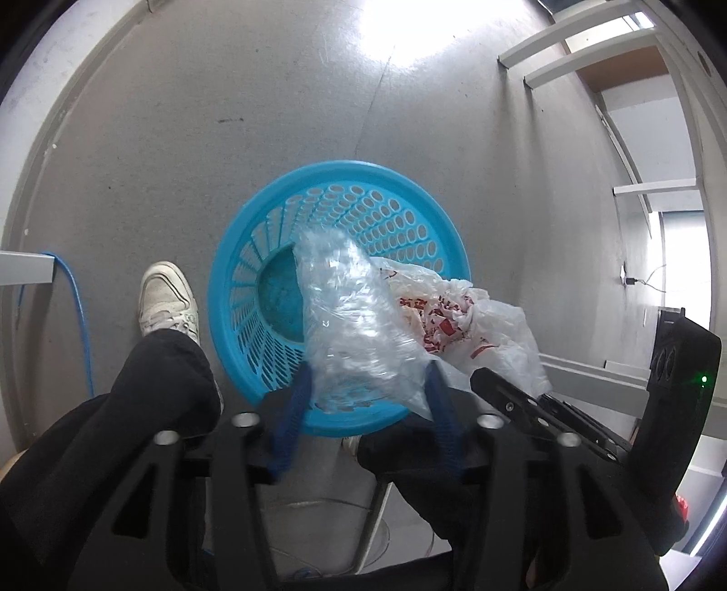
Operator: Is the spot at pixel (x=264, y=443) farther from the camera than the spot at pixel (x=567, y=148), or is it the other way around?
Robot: the spot at pixel (x=567, y=148)
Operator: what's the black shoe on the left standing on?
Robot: The shoe on the left is actually white or cream, and it's on a grey floor.
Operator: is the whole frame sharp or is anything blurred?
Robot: The floor is fairly sharp, but the gripper jaws and the clear plastic near them look blurred.
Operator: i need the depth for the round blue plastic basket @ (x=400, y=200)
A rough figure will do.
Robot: ~29 centimeters
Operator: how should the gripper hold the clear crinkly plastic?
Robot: Pinch a gathered fold firmly between the jaws and lift slowly, since it's thin and can slip or snag.
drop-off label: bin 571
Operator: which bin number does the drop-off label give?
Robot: bin 571
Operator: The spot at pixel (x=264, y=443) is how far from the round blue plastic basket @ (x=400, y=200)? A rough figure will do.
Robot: ~28 centimeters
